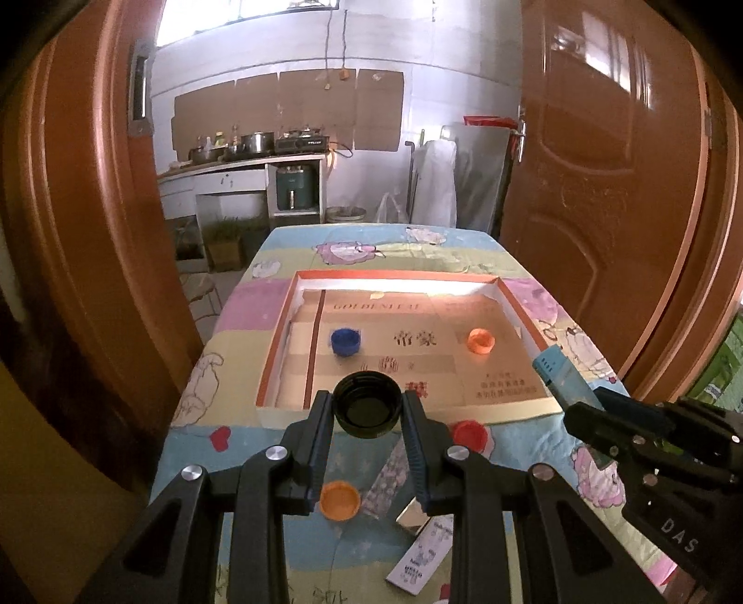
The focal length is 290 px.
If the red cap located at 470,435 and the small white printed packet located at 420,553 swapped places, would the red cap located at 470,435 end up farther from the camera than it is now?
no
Assuming identical actual sizes, which would cover fewer pixels: the blue cap located at 345,341 or the orange cap located at 339,500?
the blue cap
If a scanner read the photo column by column starting from the left, which would it reach first: the blue cap located at 345,341 or the red cap located at 470,435?
the blue cap
A speaker who always confuses left and right asks for 'the left one' of the blue cap located at 345,341 and the red cap located at 470,435 in this picture. Which do they actually want, the blue cap located at 345,341 or the red cap located at 470,435?
the red cap
